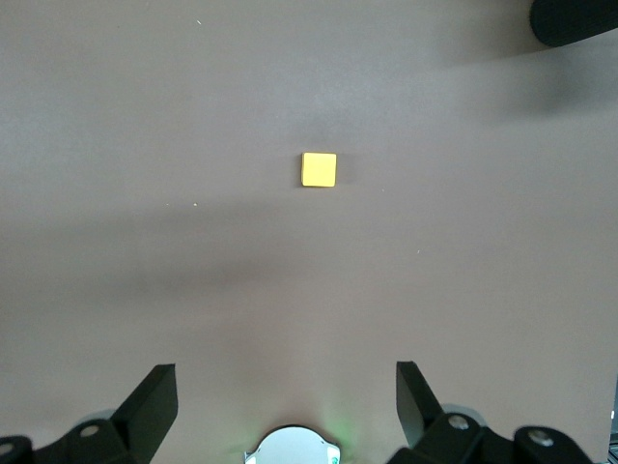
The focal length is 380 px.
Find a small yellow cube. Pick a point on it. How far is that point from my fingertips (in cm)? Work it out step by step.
Where the fingertips would meet: at (286, 369), depth ≈ 16.4 cm
Small yellow cube: at (319, 164), depth ≈ 57.4 cm
Ahead = object depth − fingertip depth = 57.4 − 16.4 = 41.0 cm
Right of the fingertips ≈ 2.3 cm
Down from the fingertips ≈ -16.5 cm
Distance = √(ahead² + right² + down²) = √(41.0² + 2.3² + (-16.5)²) = 44.3 cm
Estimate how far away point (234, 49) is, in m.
0.565
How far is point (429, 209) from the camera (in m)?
0.644
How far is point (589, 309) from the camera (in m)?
0.711
